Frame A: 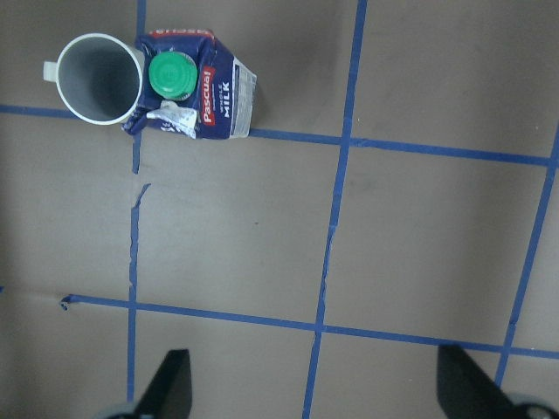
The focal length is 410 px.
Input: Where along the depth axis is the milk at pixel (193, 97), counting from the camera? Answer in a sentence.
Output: It's 27.8 centimetres away.
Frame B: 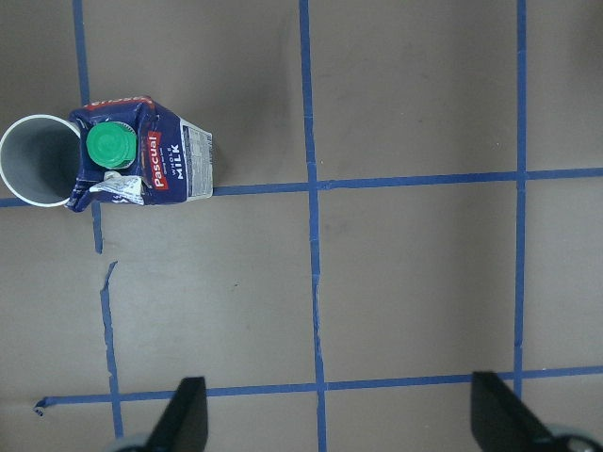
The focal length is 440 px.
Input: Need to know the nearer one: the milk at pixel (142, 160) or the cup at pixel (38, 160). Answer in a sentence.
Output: The milk is in front.
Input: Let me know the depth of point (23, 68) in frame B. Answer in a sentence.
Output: It's roughly 47.2 centimetres from the lens.
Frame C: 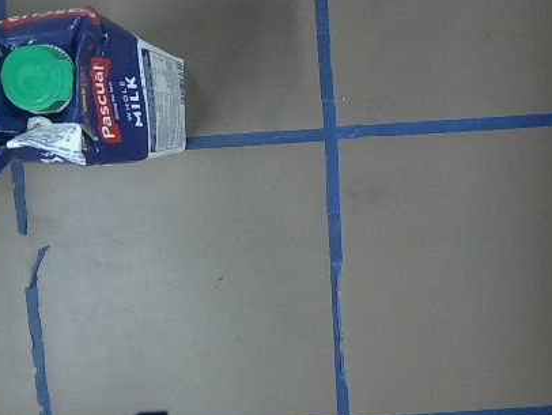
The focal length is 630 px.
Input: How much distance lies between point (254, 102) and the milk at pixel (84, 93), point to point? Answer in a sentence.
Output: It's about 19.4 centimetres.
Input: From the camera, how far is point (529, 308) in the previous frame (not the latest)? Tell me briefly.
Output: Close to 51.4 centimetres.
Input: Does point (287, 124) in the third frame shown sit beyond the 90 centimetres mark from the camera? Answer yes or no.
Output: No.
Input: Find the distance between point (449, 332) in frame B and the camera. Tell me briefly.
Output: About 51.6 centimetres.
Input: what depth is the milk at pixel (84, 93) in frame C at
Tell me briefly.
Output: 30.8 centimetres, roughly.
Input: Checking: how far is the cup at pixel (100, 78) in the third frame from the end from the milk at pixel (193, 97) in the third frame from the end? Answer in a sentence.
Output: My estimate is 23.1 centimetres.
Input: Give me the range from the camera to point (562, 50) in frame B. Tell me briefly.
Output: 47.7 centimetres or so.
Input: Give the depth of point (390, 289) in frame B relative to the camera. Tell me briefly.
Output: 50.8 centimetres.
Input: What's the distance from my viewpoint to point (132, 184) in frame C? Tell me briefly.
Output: Roughly 50.0 centimetres.
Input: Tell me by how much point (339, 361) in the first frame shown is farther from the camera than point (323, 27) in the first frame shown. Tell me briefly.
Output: by 8.8 centimetres
